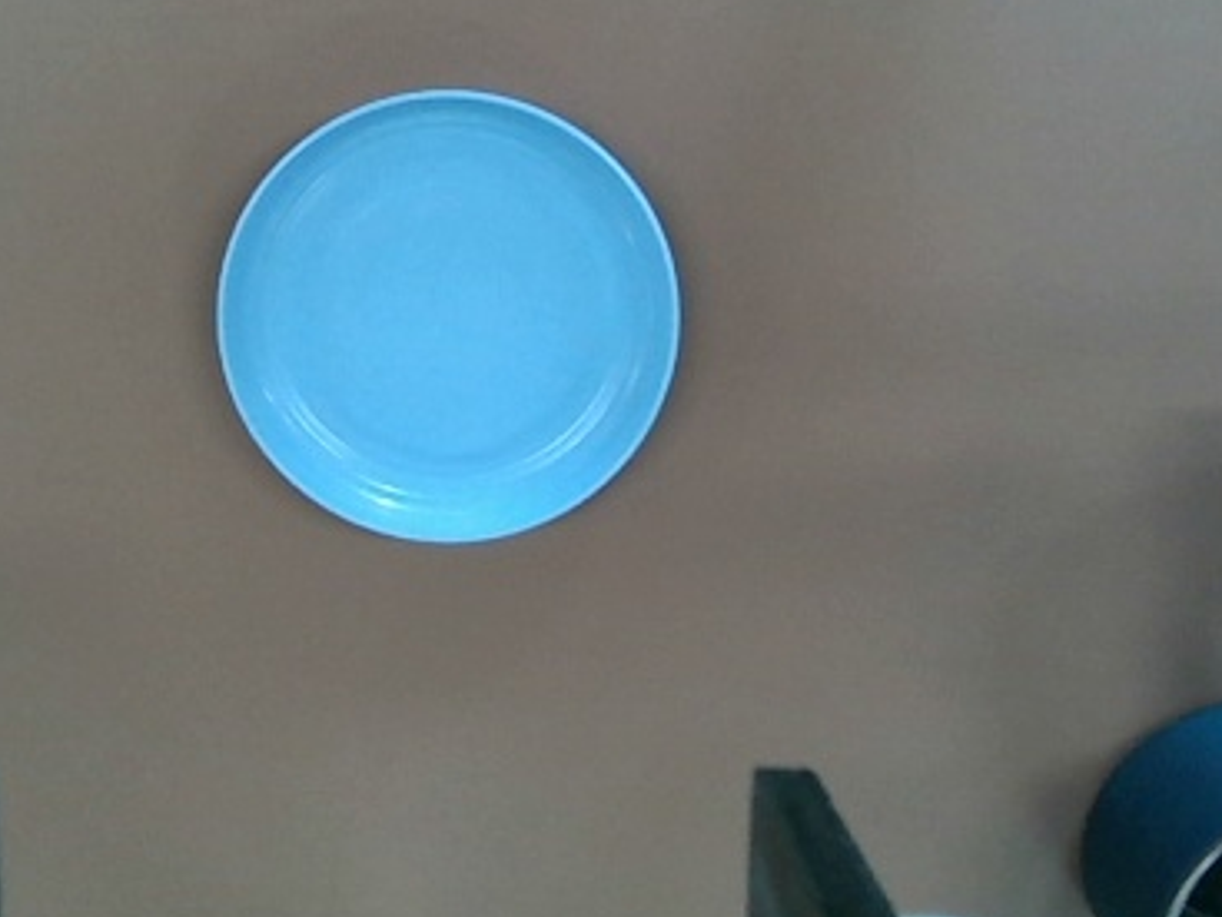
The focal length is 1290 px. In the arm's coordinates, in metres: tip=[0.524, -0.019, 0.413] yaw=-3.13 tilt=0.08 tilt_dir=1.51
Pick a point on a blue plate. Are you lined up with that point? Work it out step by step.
Blue plate: pixel (449, 317)
Going straight down, the gripper lands at: (441, 286)
Gap right in the image: about 0.004 m
Gap up in the image: about -0.014 m
Image right, in the arm's axes = (cos(yaw), sin(yaw)) = (cos(-3.13), sin(-3.13)) = (-1.000, -0.012)
Image up, in the arm's axes = (-sin(yaw), cos(yaw)) = (0.012, -1.000)
Move = gap right * image right + gap up * image up = 0.004 * (-1.000, -0.012) + (-0.014) * (0.012, -1.000) = (-0.004, 0.014) m
New position = tip + move = (0.524, -0.019) + (-0.004, 0.014) = (0.520, -0.005) m
Distance to move = sqrt((-0.004)^2 + 0.014^2) = 0.015 m
Lined up (within 0.02 m)? 0.015 < 0.02, so yes
